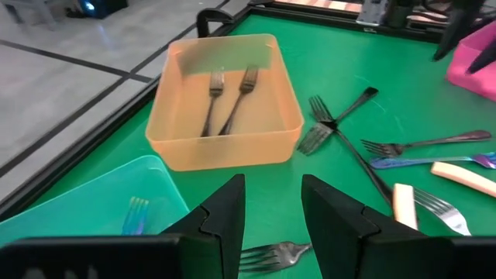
Q1. Give me the width of the amber tray near (x=225, y=101), please. Report lengths in mm.
A1. 192

Q2. What distance separates the blue fork near (x=136, y=213) from the camera, in mm?
A2. 280

Q3. Now find how far the amber tray near (x=225, y=101) is from the blue fork near (x=136, y=213). Report lengths in mm.
A3. 226

